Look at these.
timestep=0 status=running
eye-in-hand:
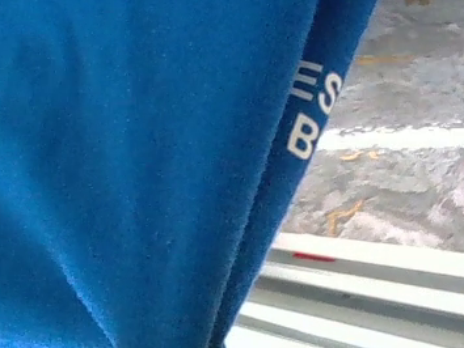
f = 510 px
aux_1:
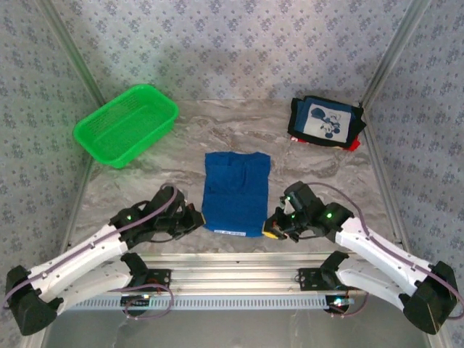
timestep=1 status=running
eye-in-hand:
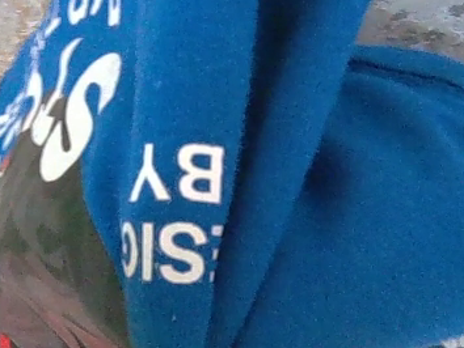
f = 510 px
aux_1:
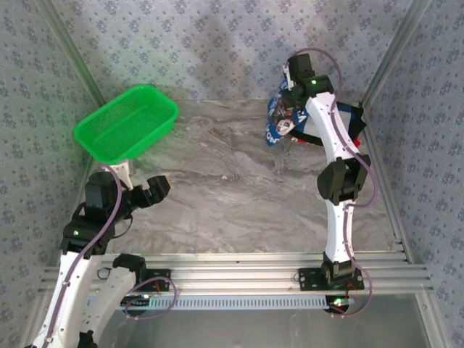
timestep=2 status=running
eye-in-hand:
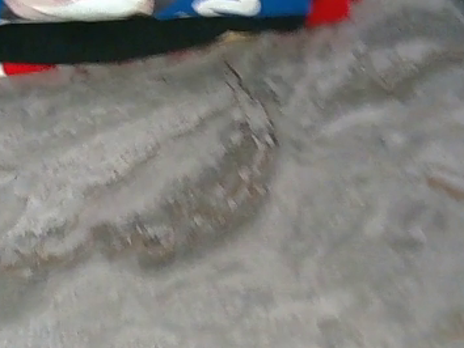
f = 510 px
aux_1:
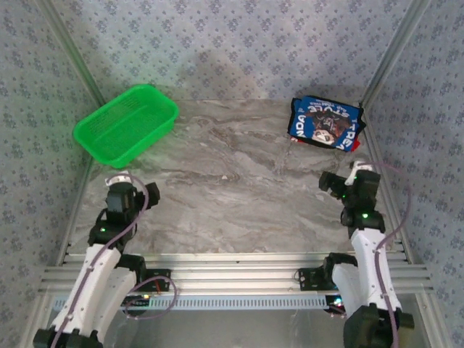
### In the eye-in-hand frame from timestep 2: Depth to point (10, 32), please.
31.2 centimetres

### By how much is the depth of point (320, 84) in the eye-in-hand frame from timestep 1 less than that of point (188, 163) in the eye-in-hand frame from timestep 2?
22.7 centimetres

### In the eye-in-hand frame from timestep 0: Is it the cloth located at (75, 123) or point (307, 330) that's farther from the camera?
point (307, 330)

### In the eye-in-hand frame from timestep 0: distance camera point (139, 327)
9.0 centimetres

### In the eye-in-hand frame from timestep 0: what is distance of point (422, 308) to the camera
18.4 centimetres

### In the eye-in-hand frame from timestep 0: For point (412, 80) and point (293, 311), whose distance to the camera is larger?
point (293, 311)

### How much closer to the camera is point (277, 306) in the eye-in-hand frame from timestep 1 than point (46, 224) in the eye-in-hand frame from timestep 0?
5.8 centimetres

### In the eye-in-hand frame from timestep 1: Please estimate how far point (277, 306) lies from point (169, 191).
2.5 centimetres

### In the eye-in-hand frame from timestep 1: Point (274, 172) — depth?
6.6 centimetres

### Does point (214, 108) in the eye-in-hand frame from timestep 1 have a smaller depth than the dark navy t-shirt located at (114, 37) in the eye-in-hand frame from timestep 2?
yes

